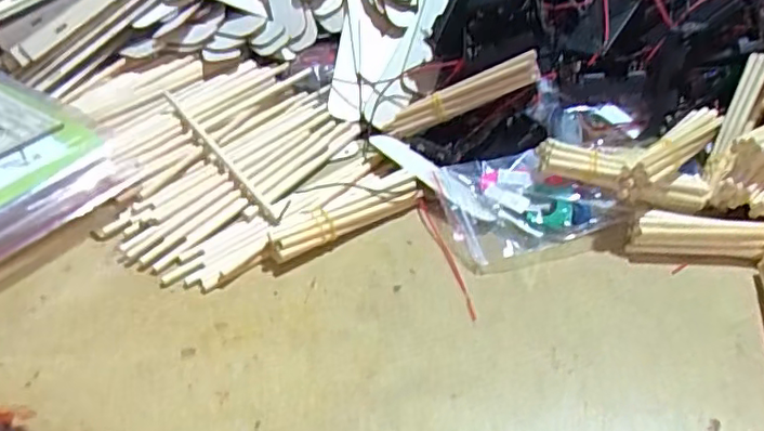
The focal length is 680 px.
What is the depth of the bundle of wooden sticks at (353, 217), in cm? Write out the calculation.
Endpoints: (270, 245), (417, 182)
Physical span ≈ 9.7 cm
Span in pixels = √((417 − 270)² + (245 − 182)²) = 160 px
Distance = focal length × physical span ÷ span in pixels = 680 × 9.7 ÷ 160 = 41.2 cm
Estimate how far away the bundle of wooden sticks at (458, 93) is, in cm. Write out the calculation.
Endpoints: (383, 131), (538, 64)
Physical span ≈ 11.7 cm
Span in pixels = √((538 − 383)² + (131 − 64)²) = 169 px
Distance = focal length × physical span ÷ span in pixels = 680 × 11.7 ÷ 169 = 47.1 cm
